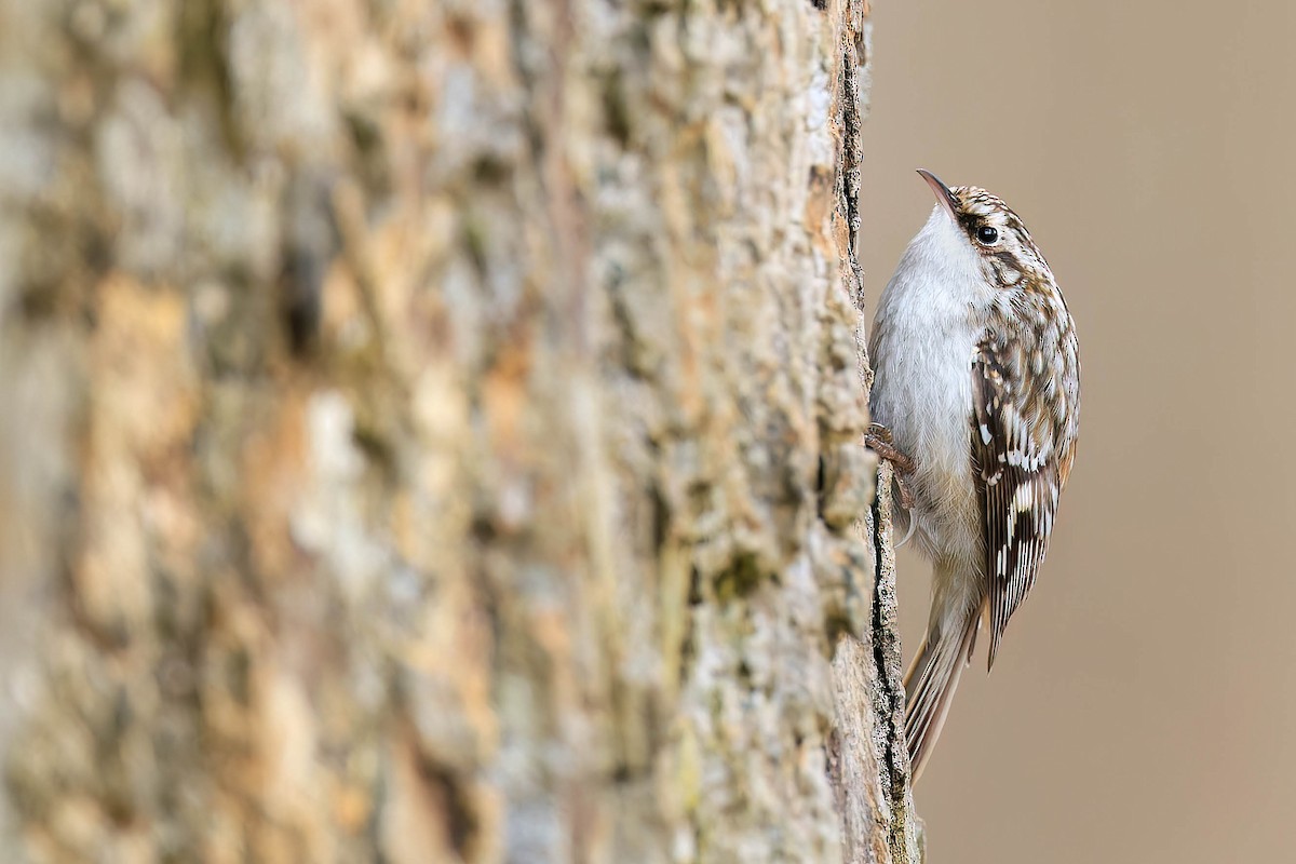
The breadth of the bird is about 0.038 m.
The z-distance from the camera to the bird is 0.326 m.
